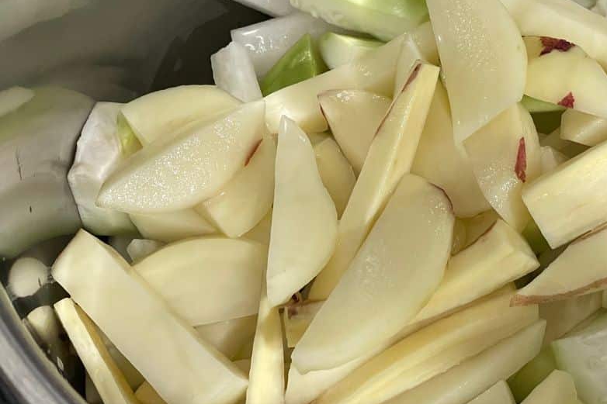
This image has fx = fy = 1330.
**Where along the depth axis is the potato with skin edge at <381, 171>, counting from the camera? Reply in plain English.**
Seen from the camera, the potato with skin edge at <381, 171> lies at a depth of 326 mm.

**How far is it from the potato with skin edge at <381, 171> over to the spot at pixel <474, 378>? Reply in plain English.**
The distance from the potato with skin edge at <381, 171> to the spot at pixel <474, 378> is 55 mm.

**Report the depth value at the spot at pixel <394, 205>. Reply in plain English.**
Looking through the camera, the spot at pixel <394, 205> is about 325 mm away.

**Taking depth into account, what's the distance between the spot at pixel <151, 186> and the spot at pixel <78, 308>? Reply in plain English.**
A straight line from the spot at pixel <151, 186> to the spot at pixel <78, 308> would be 35 mm long.

